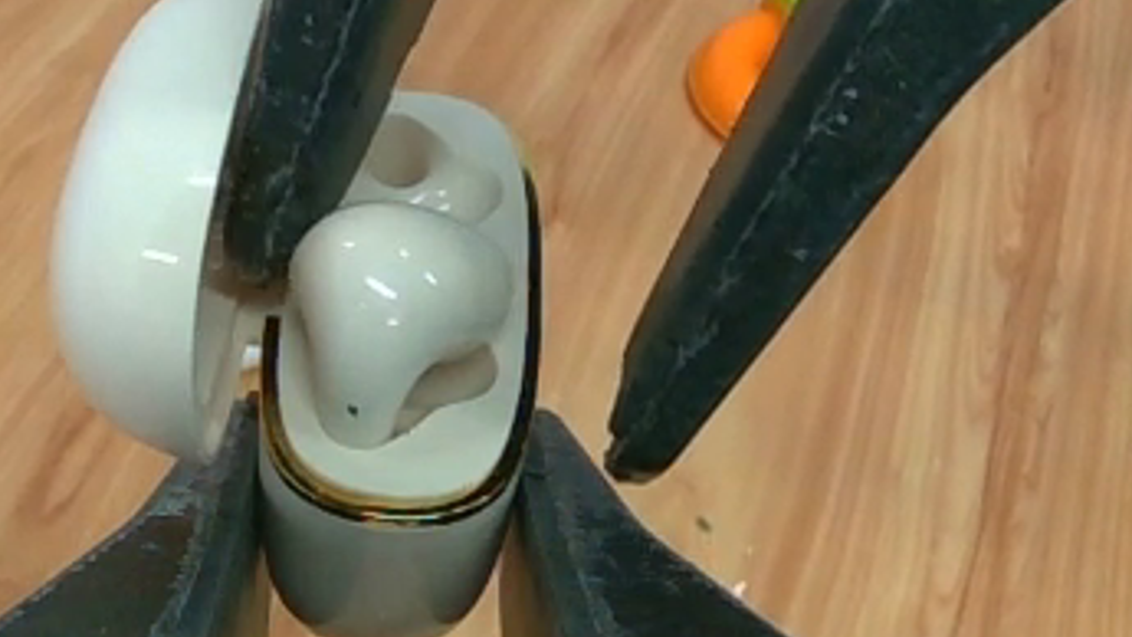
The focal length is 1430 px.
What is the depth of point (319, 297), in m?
0.11
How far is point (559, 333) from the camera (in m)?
0.53
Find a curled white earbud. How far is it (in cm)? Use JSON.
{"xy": [405, 277], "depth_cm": 10.7}
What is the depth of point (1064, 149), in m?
0.60
